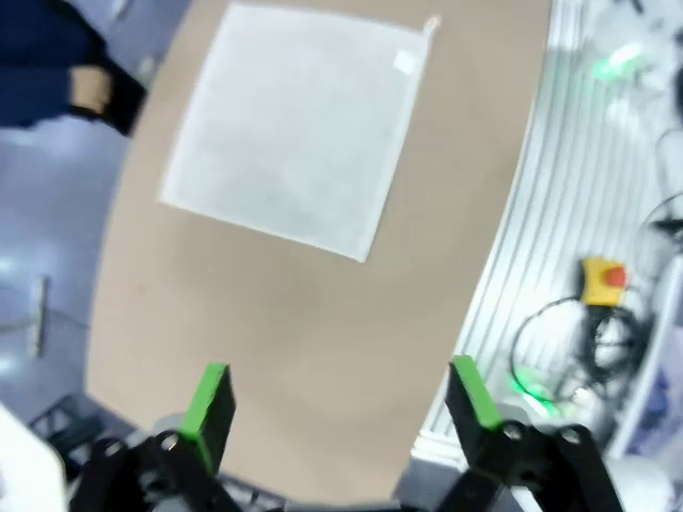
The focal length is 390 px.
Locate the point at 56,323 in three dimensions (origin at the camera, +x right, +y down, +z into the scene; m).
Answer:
(-1.527, 0.327, 1.670)

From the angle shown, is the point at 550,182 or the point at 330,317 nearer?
the point at 330,317

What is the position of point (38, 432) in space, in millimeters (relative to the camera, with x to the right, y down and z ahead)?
(-1730, 975, 1578)

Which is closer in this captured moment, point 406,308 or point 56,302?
point 406,308

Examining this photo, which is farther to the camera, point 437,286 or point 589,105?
point 589,105

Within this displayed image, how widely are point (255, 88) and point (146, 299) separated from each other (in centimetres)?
38.1

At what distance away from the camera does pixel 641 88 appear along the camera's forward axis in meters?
0.557

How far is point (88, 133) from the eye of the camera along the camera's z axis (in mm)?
1558

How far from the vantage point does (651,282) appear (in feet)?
1.969

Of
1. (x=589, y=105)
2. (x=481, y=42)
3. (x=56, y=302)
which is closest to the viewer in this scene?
(x=481, y=42)

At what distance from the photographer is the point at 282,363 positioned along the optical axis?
0.560m

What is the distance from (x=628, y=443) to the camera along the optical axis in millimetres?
556

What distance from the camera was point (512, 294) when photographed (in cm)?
64.3

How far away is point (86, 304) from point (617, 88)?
2159mm

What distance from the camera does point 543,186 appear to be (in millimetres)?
623

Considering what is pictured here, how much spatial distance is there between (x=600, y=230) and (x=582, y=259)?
68mm

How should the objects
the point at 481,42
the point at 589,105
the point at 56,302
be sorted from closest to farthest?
the point at 481,42 → the point at 589,105 → the point at 56,302

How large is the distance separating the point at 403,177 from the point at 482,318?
0.992 ft

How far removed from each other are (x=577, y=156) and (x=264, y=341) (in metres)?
0.640

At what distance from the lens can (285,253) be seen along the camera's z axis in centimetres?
54.9

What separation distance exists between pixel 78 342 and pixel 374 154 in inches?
74.22

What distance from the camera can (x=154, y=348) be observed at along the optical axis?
1.937 ft

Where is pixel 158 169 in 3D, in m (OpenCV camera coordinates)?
(-0.295, -0.152, 0.570)
